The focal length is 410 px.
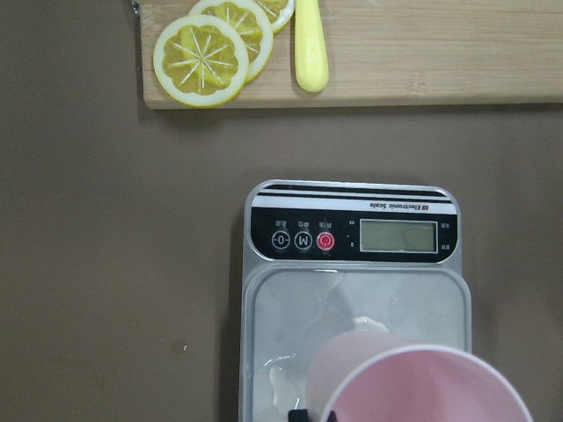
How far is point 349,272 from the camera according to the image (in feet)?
0.818

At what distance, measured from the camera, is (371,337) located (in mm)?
224

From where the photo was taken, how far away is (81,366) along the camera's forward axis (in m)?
0.259

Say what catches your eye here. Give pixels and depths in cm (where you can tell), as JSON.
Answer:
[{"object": "cup", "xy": [413, 387]}, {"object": "scale", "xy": [353, 230], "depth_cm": 26.6}]

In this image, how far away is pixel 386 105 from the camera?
292 mm

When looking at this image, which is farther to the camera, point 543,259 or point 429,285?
point 543,259

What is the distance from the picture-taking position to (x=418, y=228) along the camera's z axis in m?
0.274

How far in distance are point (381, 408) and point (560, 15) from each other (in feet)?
1.015

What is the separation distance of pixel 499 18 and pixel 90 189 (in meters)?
0.311

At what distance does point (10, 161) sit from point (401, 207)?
0.838 ft

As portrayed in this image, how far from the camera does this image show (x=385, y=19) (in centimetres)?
28.4

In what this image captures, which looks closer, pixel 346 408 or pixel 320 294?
pixel 346 408

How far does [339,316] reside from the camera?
24.6 cm

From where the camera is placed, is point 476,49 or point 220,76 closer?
point 220,76

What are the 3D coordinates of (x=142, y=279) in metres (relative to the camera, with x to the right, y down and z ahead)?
(-0.091, 0.043, 0.267)

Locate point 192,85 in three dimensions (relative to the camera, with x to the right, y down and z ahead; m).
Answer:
(-0.056, -0.080, 0.256)

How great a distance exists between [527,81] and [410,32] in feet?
0.312

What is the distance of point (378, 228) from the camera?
0.269 m
